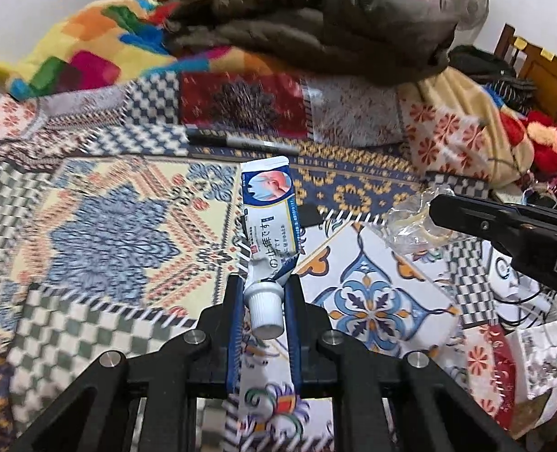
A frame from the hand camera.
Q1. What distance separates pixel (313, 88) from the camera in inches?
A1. 15.1 inches.

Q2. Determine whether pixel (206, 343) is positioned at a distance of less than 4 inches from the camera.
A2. Yep.

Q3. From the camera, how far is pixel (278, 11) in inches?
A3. 13.6 inches.

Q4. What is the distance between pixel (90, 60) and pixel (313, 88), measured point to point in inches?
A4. 18.2 inches.

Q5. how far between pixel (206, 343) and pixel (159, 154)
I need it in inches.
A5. 10.7 inches.

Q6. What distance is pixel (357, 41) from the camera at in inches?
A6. 12.8 inches.

